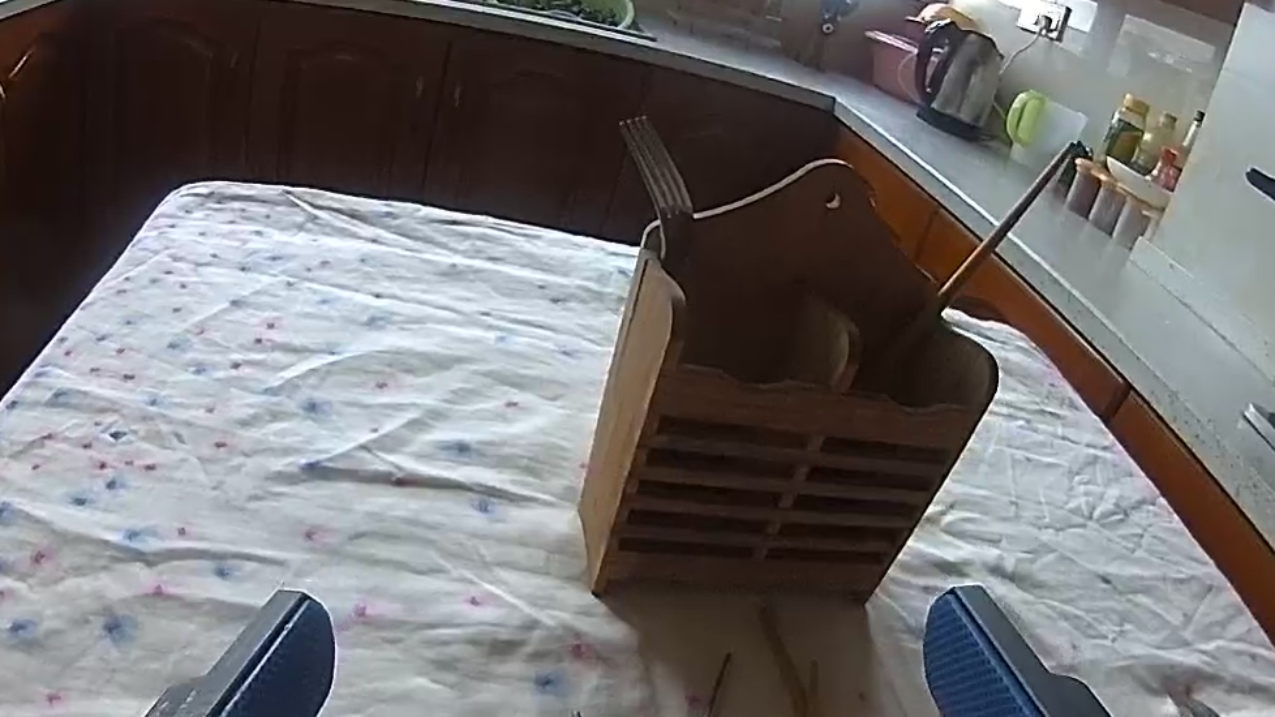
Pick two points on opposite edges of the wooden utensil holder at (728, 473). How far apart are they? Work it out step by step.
Physical size ≈ 18.1 cm
Edge pixels: (785, 590), (792, 176)
Apparent size = sqrt((792 - 785)^2 + (590 - 176)^2) = 414 px
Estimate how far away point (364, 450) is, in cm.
36.8
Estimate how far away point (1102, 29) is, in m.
1.379
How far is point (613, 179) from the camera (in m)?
1.463
